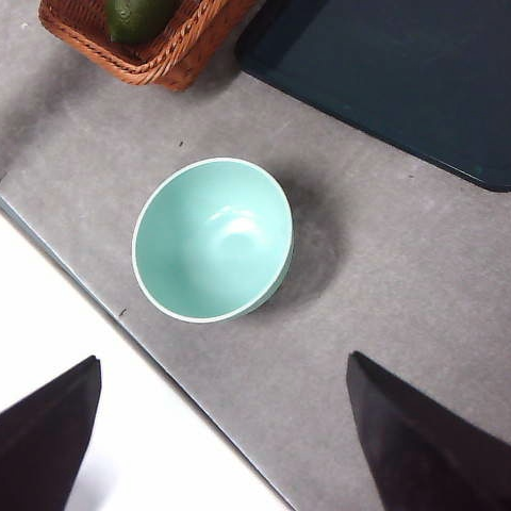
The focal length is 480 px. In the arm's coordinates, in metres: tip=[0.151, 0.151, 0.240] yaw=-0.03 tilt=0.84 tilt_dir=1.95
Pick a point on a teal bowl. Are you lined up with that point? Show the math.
Teal bowl: pixel (212, 240)
Where the gripper would land if lowered straight down: (360, 418)
Gap right in the picture ≈ -0.100 m
Gap up in the picture ≈ 0.135 m
Picture right, in the arm's axes = (cos(yaw), sin(yaw)) = (cos(-0.03), sin(-0.03)) = (1.000, -0.030)
Picture up, in the arm's axes = (-sin(yaw), cos(yaw)) = (0.030, 1.000)
Move = gap right × picture right + gap up × picture up = -0.100 × (1.000, -0.030) + 0.135 × (0.030, 1.000) = (-0.096, 0.138) m
Goal = tip + move = (0.151, 0.151) + (-0.096, 0.138) = (0.055, 0.289) m
Length of the move = √((-0.096)² + 0.138²) = 0.168 m
Lined up (within 0.02 m)? 0.168 ≥ 0.02, so no
